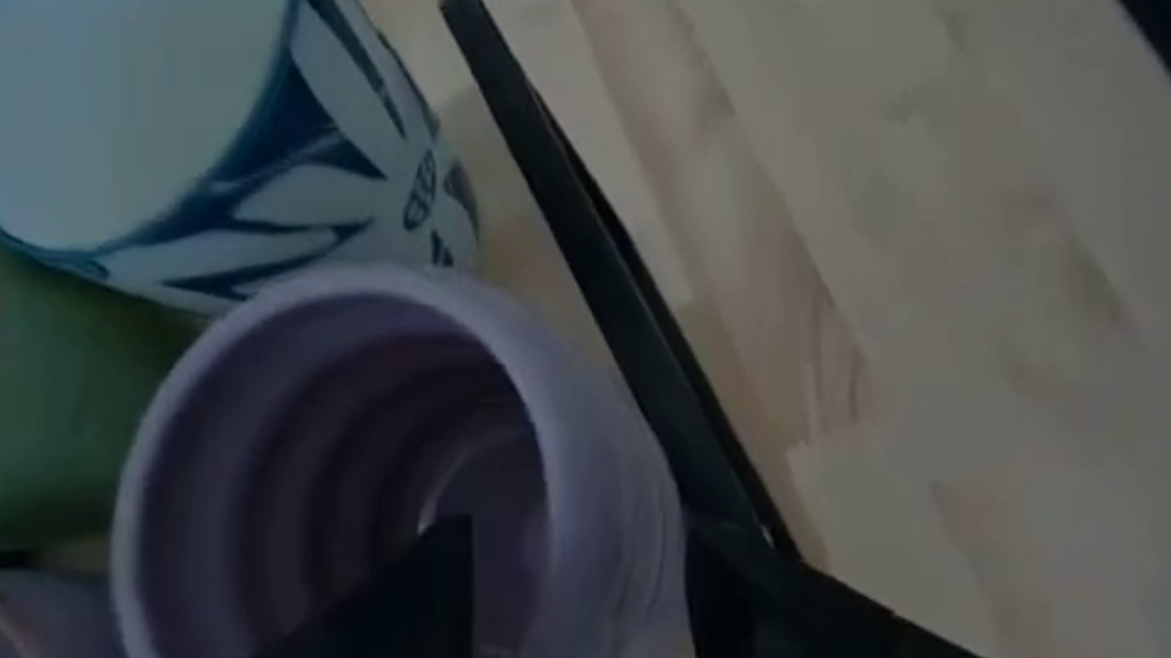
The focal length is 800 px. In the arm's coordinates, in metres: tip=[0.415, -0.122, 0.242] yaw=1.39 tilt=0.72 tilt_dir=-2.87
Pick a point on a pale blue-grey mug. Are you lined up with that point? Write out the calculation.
Pale blue-grey mug: pixel (202, 143)
Going straight down, the gripper lands at: (594, 558)
Offset right in the picture ≈ -0.064 m
Offset up in the picture ≈ 0.072 m
Picture right, in the arm's axes = (cos(yaw), sin(yaw)) = (cos(1.39), sin(1.39)) = (0.180, 0.984)
Picture up, in the arm's axes = (-sin(yaw), cos(yaw)) = (-0.984, 0.180)
Move = offset right × picture right + offset up × picture up = -0.064 × (0.180, 0.984) + 0.072 × (-0.984, 0.180) = (-0.082, -0.050) m
Target = tip + move = (0.415, -0.122) + (-0.082, -0.050) = (0.333, -0.172) m
Distance to move = √((-0.082)² + (-0.050)²) = 0.096 m
Lined up (within 0.02 m)? 0.096 ≥ 0.02, so no
